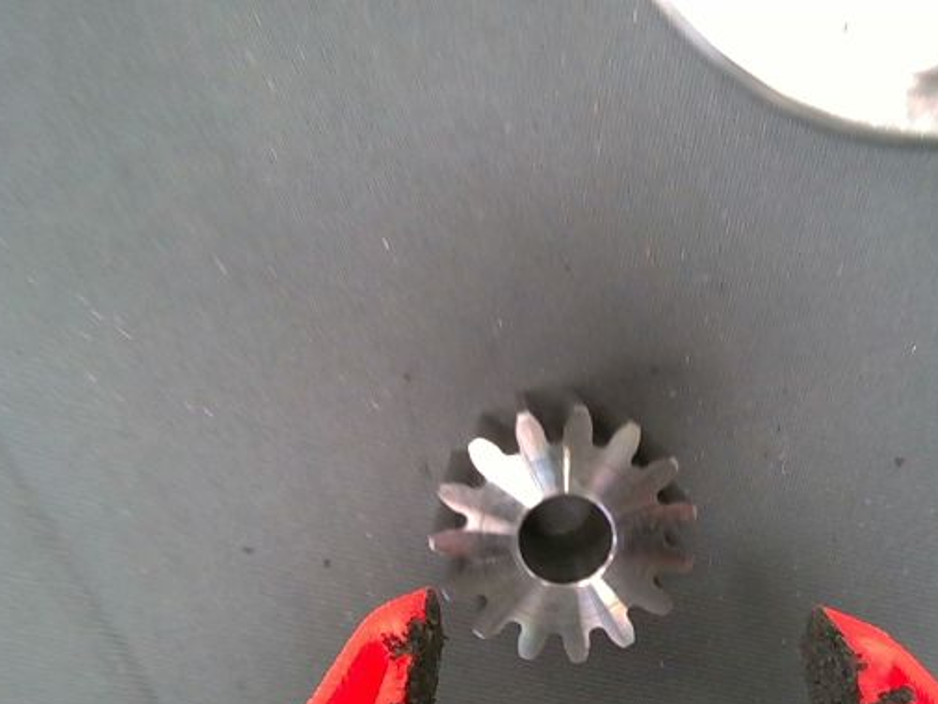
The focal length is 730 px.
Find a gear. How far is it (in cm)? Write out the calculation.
Location: (563, 547)
Endpoints: (553, 632), (570, 412)
Apparent size = √((570 − 553)² + (632 − 412)²) = 221 px
Actual size ≈ 3.9 cm
Depth = focal length × actual size / apparent size = 730 × 3.9 / 221 = 12.9 cm
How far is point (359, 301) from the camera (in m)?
0.12
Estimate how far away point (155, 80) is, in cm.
11.5
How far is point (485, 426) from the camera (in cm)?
13.0
